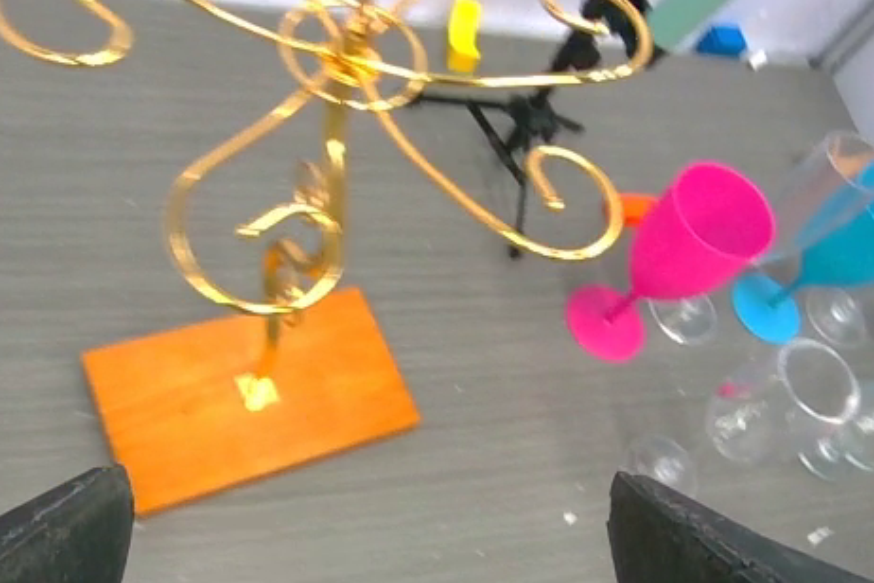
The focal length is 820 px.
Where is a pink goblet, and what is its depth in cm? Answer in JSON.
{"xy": [685, 265], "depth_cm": 57.7}
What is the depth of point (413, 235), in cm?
69.6
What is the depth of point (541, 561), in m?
0.602
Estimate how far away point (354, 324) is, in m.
0.618
